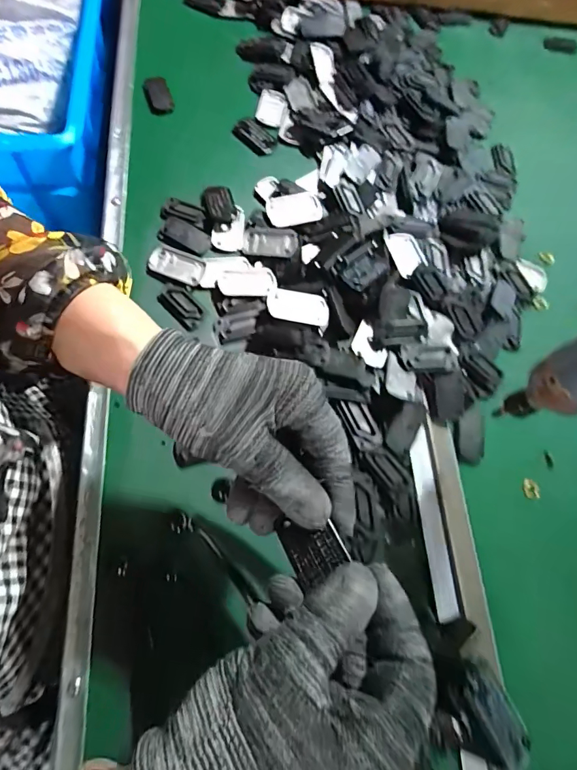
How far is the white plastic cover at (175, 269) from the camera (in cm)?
38.7
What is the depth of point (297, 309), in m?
0.368
